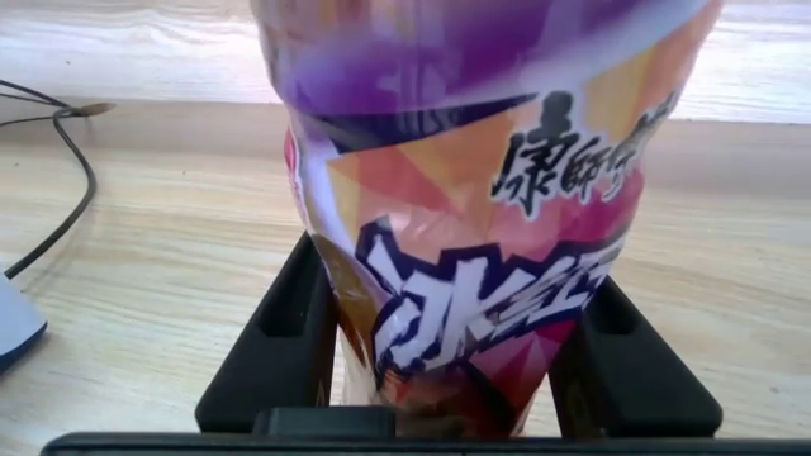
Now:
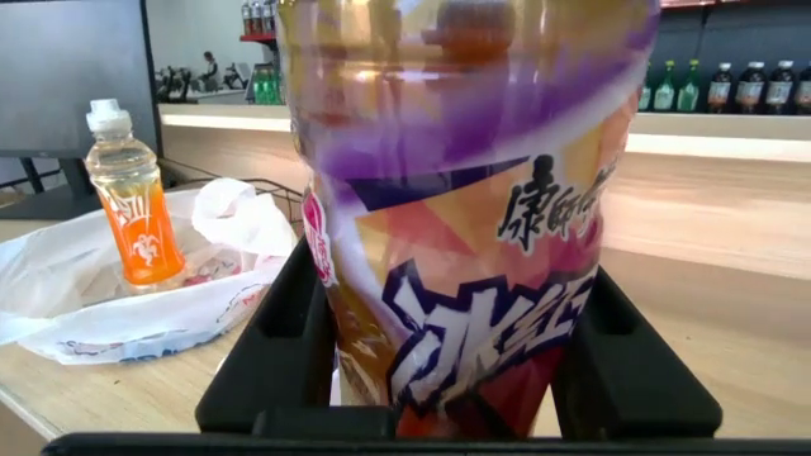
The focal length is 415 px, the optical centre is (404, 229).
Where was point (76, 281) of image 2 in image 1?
out of view
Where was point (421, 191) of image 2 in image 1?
moved
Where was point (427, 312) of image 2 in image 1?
moved
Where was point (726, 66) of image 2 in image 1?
out of view
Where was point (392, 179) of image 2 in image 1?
moved
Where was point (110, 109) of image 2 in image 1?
out of view
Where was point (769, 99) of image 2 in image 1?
out of view
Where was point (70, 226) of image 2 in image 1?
out of view
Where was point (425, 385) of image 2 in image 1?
moved
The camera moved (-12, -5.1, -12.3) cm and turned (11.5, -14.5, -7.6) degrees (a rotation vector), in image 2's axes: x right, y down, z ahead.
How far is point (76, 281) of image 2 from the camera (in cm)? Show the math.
Same point in image 1: out of view, so can't triangulate
Depth ≈ 51.2 cm
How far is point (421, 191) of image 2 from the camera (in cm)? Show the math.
Same point in image 1: it moved, so can't triangulate
Depth ≈ 6.2 cm
